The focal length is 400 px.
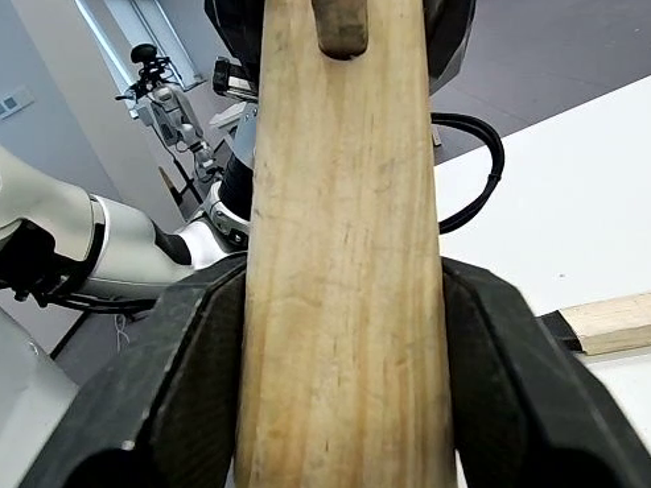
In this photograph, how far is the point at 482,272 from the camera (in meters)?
0.079

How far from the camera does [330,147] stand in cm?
9.0

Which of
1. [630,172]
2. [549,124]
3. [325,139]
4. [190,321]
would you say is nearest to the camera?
[190,321]

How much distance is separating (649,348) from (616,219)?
16.4 centimetres

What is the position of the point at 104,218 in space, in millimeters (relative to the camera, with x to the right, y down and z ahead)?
(-158, -19, 299)

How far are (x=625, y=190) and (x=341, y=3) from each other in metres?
0.457

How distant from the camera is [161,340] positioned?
0.063 meters

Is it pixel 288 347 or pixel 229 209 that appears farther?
pixel 229 209

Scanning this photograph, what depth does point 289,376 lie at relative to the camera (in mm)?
76

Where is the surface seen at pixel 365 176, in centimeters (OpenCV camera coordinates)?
(0.9, -1.5, 8.7)

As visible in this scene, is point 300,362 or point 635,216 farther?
point 635,216

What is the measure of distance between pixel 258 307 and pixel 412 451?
0.039 metres

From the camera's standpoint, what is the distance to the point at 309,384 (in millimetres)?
75

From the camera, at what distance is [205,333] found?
0.068m

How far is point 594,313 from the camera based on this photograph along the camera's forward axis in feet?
0.924

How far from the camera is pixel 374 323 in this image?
7.8cm

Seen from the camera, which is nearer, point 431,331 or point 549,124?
point 431,331

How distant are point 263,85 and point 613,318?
0.959 ft

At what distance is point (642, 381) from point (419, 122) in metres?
0.278

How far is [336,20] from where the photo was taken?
0.089 meters

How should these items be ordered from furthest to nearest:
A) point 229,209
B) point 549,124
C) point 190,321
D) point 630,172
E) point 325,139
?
point 549,124, point 630,172, point 229,209, point 325,139, point 190,321

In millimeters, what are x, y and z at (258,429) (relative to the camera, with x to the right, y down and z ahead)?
(-12, 34, 74)
